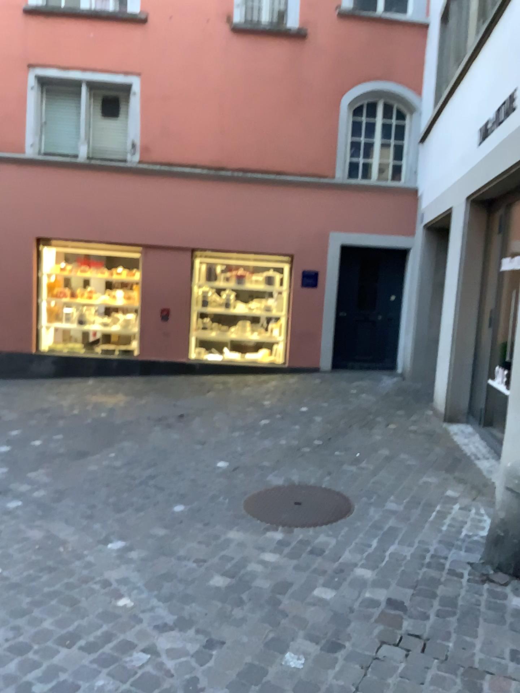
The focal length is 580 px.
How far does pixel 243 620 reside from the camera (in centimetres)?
247

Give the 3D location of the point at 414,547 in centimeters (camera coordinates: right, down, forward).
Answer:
(86, 115, 319)

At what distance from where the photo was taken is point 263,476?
4.43 m

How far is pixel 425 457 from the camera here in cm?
494

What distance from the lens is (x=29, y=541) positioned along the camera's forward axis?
3268 millimetres

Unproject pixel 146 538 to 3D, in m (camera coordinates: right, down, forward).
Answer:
(-0.64, 1.14, 3.30)

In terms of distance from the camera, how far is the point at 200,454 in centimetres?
498

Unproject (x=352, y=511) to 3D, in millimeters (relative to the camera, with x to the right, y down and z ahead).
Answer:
(596, 1106, 3705)

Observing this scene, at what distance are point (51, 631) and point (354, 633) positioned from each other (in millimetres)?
1232

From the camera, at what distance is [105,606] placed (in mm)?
2549

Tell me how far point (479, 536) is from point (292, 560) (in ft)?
3.75

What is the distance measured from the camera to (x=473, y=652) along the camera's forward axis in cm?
225

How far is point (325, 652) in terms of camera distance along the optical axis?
225 centimetres

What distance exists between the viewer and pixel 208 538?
3.30m
